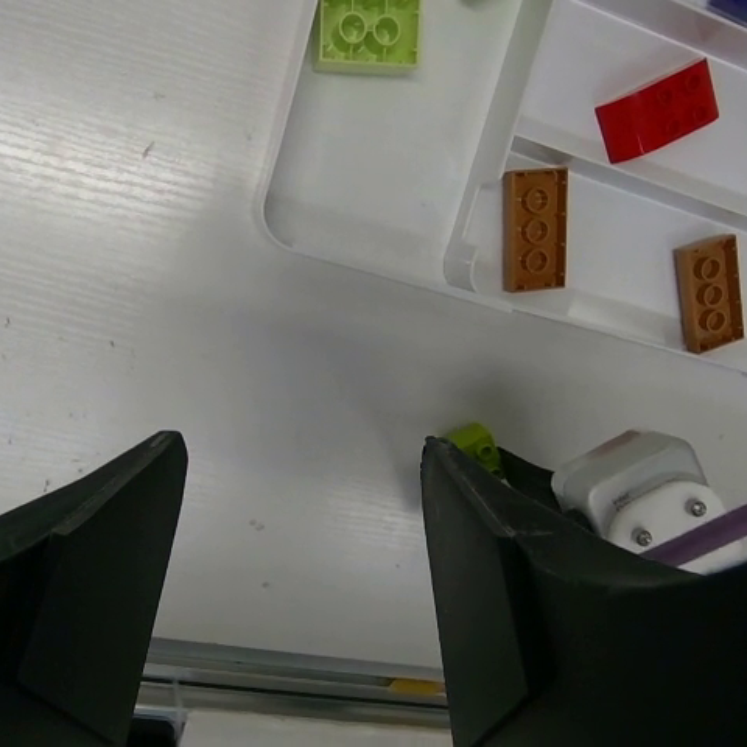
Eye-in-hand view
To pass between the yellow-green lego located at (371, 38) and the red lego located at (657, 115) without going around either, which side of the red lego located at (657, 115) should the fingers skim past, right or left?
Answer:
left
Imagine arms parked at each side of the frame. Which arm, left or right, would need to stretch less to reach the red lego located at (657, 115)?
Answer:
right
